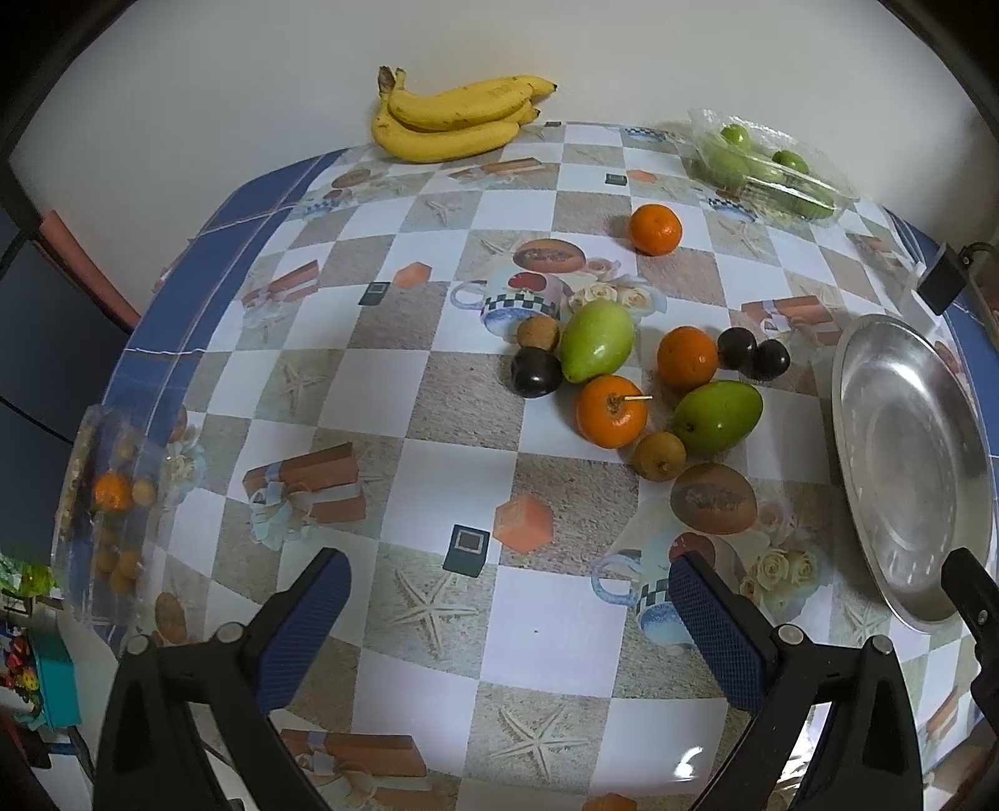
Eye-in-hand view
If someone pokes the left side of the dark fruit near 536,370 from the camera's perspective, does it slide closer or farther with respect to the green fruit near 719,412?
Closer.
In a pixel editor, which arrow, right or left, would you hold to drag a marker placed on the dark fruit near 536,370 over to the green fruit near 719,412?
Right.
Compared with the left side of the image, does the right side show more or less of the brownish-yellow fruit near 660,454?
More.
